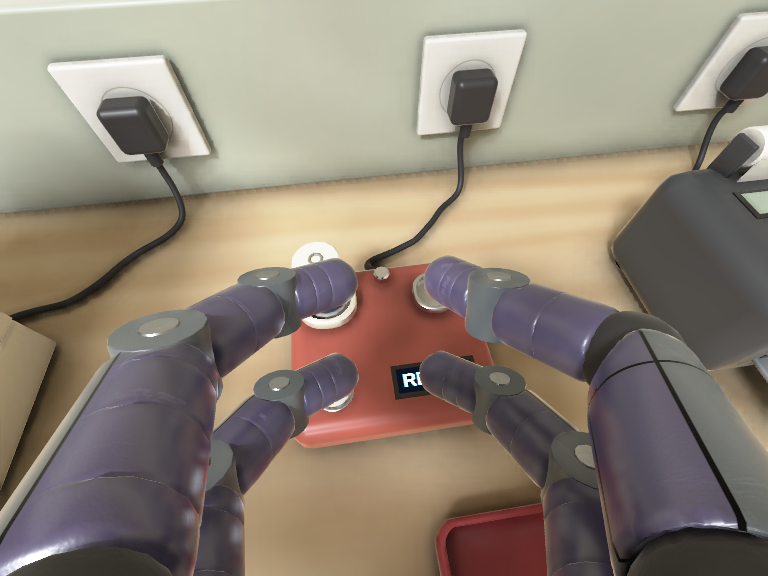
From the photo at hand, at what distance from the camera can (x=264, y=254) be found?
1.106 ft

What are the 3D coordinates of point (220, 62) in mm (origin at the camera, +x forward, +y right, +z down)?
(277, -128, -176)

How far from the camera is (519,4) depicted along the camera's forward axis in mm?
273

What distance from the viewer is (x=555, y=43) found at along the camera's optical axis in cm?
30.0

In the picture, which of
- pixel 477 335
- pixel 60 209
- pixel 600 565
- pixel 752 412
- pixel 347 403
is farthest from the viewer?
pixel 60 209

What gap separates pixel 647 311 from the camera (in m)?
0.29

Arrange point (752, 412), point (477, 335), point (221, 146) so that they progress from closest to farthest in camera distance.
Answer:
point (477, 335)
point (752, 412)
point (221, 146)

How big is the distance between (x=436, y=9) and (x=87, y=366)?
1.261 ft

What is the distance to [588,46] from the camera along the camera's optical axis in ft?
1.00

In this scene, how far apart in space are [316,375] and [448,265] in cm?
6.8

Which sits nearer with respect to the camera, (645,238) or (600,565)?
(600,565)

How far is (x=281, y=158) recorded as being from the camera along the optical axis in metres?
0.36

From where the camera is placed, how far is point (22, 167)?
32.6 centimetres

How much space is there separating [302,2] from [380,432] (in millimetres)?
300

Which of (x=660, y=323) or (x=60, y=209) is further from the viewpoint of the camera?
(x=60, y=209)

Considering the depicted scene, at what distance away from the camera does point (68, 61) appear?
263 mm

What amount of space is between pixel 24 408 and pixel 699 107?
2.123 feet

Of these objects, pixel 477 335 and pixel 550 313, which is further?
pixel 477 335

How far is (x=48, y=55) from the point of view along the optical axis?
258 mm

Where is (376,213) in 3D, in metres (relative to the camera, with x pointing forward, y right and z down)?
(0.365, -0.008, -0.076)

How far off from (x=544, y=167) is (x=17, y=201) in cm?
55.2

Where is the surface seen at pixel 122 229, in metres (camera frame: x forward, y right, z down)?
(0.355, -0.261, -0.058)

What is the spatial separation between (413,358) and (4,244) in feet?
1.35
